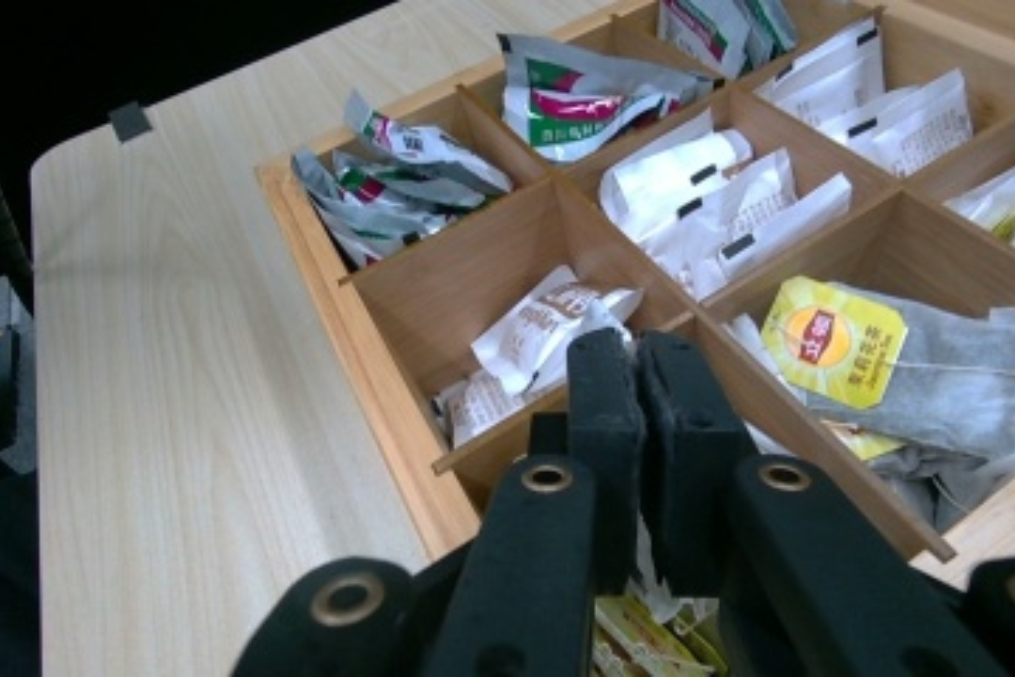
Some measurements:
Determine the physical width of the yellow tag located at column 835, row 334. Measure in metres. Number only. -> 0.032
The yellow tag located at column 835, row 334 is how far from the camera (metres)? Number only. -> 0.152
